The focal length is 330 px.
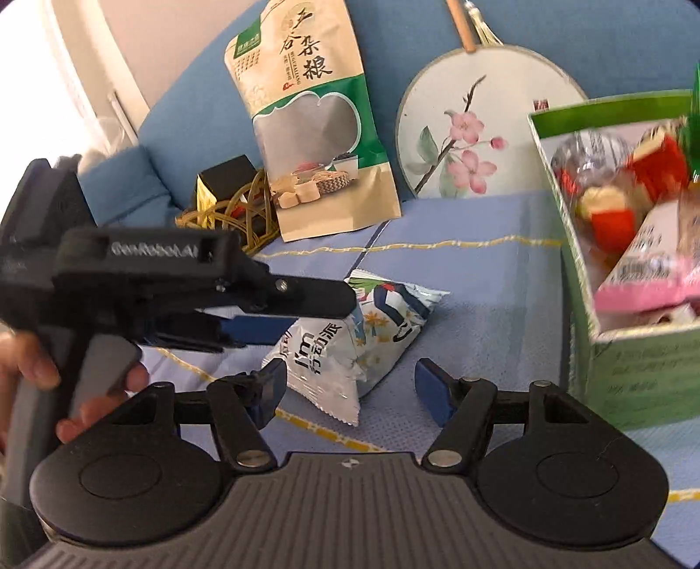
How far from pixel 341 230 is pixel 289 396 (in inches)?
7.20

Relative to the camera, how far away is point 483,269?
0.198 metres

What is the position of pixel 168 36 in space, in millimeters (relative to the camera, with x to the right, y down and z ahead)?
(-388, -523, 444)

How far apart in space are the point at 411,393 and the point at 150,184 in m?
0.642

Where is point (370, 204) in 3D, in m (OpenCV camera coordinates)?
(0.016, -0.079, 0.304)

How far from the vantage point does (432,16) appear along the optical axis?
21.9 cm

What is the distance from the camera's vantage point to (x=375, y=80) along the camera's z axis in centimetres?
28.0

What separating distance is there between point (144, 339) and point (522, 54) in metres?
0.333

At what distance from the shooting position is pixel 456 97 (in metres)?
0.246

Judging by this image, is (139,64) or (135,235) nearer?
(135,235)

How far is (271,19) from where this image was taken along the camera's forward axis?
265 mm

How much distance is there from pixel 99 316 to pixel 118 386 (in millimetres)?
35

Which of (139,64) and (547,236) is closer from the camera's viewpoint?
(547,236)

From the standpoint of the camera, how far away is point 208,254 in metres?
0.109

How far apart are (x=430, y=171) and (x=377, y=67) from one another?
4.77 inches

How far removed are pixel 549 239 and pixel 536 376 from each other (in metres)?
0.104

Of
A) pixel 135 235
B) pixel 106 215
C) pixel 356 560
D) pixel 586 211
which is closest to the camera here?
pixel 356 560

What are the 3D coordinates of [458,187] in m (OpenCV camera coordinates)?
(0.103, -0.097, 0.300)

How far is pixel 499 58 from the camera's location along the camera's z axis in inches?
7.99

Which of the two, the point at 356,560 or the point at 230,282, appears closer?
the point at 356,560

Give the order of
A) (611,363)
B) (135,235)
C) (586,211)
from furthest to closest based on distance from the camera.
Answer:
(586,211) → (135,235) → (611,363)

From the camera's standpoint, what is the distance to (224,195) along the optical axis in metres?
0.340

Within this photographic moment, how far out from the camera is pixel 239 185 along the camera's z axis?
0.358 meters
